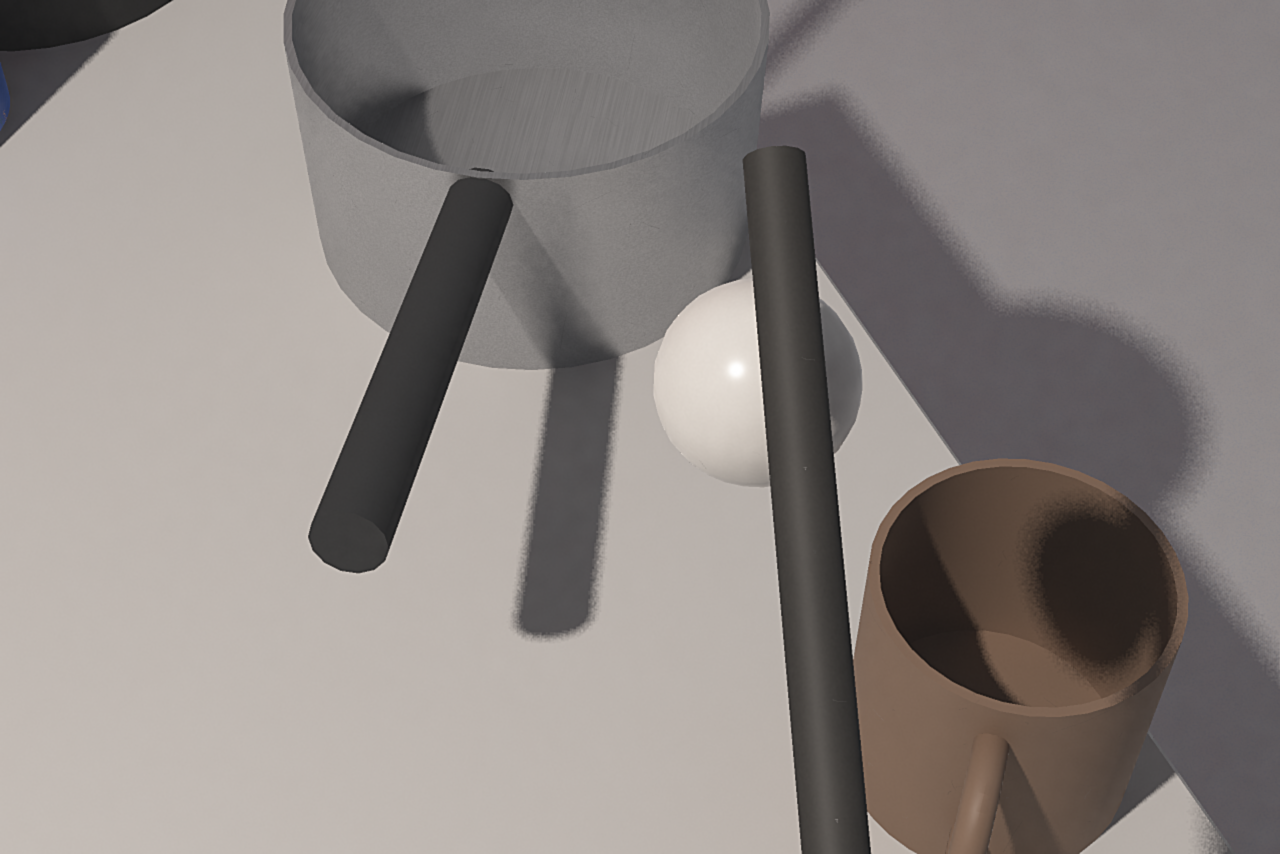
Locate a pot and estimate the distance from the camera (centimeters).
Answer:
[554,231], 68.6 centimeters

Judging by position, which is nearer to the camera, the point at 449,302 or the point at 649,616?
the point at 449,302

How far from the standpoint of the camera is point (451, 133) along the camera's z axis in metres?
0.815

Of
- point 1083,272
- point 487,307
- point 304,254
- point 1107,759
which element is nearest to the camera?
point 1107,759

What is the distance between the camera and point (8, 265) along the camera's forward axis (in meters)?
0.771

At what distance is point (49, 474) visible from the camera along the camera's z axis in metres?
0.707

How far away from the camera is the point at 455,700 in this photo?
65.0 cm

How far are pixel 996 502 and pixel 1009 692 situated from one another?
0.072 meters

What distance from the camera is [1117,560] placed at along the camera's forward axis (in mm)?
608

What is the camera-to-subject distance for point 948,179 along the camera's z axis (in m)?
1.909

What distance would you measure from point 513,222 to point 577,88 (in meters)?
0.168

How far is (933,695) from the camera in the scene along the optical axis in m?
0.557

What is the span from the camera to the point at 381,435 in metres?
0.564

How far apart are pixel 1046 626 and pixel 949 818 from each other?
86 mm

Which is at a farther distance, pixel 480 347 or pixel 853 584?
pixel 480 347

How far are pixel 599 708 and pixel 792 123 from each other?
1.370 m

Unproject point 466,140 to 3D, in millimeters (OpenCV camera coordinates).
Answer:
(-68, -113, 813)

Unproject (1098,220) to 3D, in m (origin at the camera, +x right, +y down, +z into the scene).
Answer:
(0.417, -0.188, 1.876)
